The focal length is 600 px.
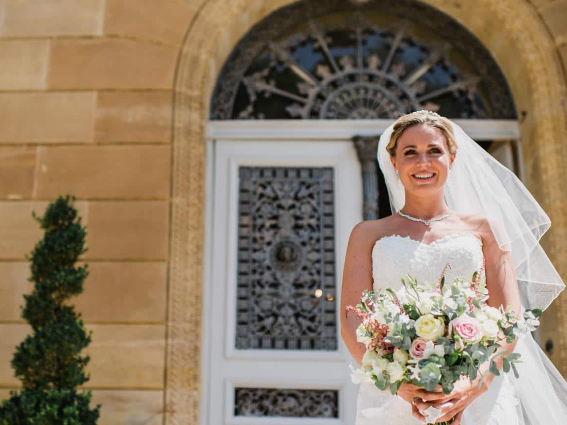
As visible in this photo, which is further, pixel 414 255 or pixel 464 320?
pixel 414 255

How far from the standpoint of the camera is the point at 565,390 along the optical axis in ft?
9.31

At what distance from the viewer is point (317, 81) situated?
5326 millimetres

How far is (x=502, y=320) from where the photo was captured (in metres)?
2.06

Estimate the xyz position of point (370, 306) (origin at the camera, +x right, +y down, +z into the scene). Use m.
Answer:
(0.36, 0.39, 2.48)

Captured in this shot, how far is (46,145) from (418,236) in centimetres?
324

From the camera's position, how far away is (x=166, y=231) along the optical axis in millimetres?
4460

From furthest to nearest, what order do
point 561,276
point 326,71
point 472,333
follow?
point 326,71 → point 561,276 → point 472,333

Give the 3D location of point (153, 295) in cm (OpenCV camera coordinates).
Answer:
(-95, 61, 436)

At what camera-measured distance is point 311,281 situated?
477 centimetres

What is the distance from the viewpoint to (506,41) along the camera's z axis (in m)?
5.12

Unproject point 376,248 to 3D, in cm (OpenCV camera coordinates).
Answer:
(40, 15, 256)

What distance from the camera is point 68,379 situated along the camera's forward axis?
3485 millimetres

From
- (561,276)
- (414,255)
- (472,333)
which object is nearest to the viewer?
(472,333)

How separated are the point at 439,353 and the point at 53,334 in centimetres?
240

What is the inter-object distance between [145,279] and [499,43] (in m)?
3.59

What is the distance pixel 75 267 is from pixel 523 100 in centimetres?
389

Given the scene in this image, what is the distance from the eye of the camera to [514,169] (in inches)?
203

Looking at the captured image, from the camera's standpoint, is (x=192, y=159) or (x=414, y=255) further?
(x=192, y=159)

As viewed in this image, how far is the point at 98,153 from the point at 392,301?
317 cm

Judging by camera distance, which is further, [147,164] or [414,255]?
[147,164]

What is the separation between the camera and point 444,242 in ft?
8.16

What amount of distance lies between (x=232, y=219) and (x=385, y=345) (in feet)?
9.63
